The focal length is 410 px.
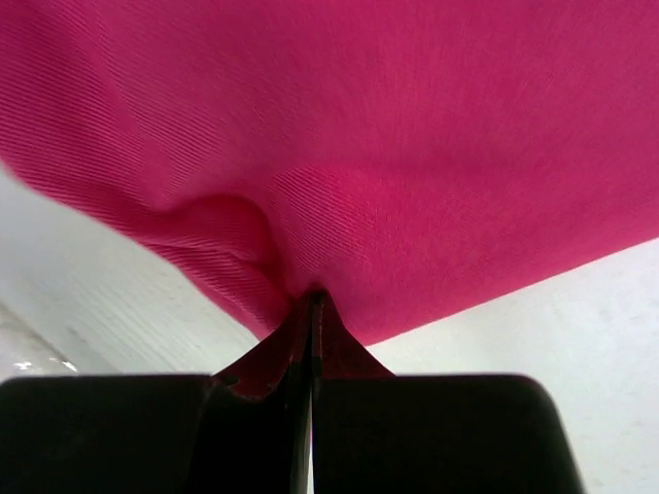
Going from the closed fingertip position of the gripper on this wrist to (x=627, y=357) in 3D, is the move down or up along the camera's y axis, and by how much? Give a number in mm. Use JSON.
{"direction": "down", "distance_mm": 26}

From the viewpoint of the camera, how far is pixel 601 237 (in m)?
0.13

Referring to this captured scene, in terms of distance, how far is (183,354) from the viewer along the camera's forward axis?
0.19 metres

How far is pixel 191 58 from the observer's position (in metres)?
0.11

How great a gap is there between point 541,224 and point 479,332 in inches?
2.29

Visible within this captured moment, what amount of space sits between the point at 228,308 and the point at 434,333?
0.09 metres

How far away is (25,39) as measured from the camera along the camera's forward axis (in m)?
0.11

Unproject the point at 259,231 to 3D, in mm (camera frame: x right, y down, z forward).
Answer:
(-24, -6, 137)

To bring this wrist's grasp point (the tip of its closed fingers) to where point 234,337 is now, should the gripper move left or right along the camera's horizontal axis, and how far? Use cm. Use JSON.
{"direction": "left", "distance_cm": 3.9}

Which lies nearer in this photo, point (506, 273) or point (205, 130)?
point (205, 130)

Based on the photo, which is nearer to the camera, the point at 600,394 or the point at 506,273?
the point at 506,273

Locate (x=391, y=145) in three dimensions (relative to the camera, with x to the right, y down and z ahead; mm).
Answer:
(18, -32, 125)

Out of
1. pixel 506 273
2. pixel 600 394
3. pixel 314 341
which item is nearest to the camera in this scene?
pixel 314 341

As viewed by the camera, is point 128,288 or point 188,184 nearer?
point 188,184

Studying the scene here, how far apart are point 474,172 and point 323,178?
0.05m

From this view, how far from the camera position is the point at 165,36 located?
0.11m

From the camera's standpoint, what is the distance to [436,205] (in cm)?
13.1

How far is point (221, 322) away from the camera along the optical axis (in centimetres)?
18.3

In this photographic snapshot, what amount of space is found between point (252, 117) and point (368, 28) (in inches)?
1.60

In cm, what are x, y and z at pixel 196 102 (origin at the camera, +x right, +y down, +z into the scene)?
(-3.9, -4.3, 11.8)

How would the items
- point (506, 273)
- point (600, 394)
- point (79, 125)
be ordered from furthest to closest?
point (600, 394), point (506, 273), point (79, 125)

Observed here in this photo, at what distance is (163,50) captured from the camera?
0.11 metres

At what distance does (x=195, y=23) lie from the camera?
0.357 feet

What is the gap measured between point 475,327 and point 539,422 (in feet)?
0.48

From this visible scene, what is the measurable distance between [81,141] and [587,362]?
8.15 inches

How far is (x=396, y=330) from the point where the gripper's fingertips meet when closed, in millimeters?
34

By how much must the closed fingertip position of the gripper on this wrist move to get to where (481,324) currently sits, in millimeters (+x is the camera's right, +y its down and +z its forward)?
(68, 12, 20)
